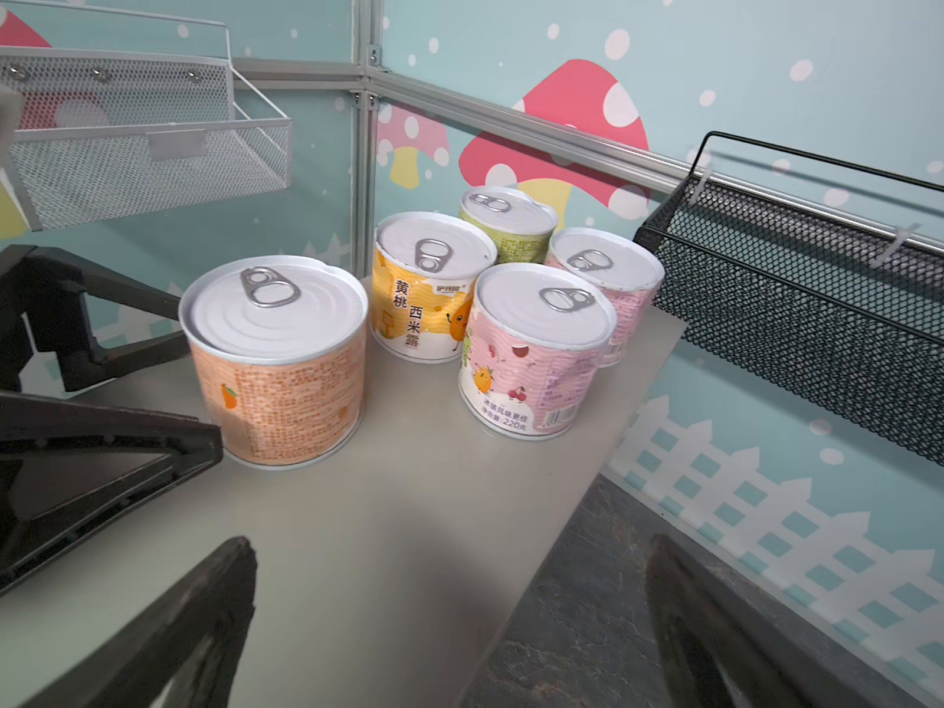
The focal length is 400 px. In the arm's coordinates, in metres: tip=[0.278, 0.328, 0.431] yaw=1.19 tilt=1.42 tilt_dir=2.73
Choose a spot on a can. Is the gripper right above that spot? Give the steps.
Can: pixel (275, 313)
Going straight down, the gripper lands at: (411, 673)
Error right in the image ≈ -0.072 m
Error up in the image ≈ 0.098 m
Image right, in the arm's axes = (cos(yaw), sin(yaw)) = (cos(1.19), sin(1.19)) = (0.372, 0.928)
Image up, in the arm's axes = (-sin(yaw), cos(yaw)) = (-0.928, 0.372)
Move = error right * image right + error up * image up = -0.072 * (0.372, 0.928) + 0.098 * (-0.928, 0.372) = (-0.118, -0.030) m
New position = tip + move = (0.278, 0.328) + (-0.118, -0.030) = (0.160, 0.298) m
Distance to move = sqrt((-0.118)^2 + (-0.030)^2) = 0.122 m
Lined up (within 0.02 m)? 0.122 >= 0.02, so no
